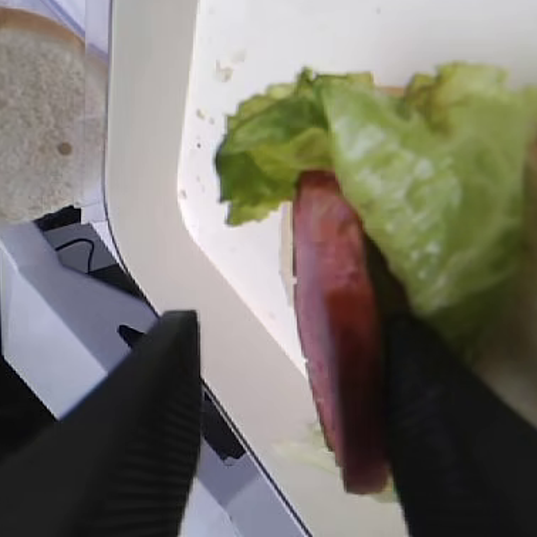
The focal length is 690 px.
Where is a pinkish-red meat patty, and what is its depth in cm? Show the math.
Pixel: (335, 340)
Opposite edges: (323, 173), (355, 493)
Size in the image = √((355 − 323)² + (493 − 173)²) = 322 px
Physical size ≈ 5.4 cm
Depth = focal length × physical size / size in the image = 690 × 5.4 / 322 = 11.6 cm
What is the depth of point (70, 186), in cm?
27.9
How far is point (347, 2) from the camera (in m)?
0.161
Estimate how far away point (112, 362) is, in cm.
40.8
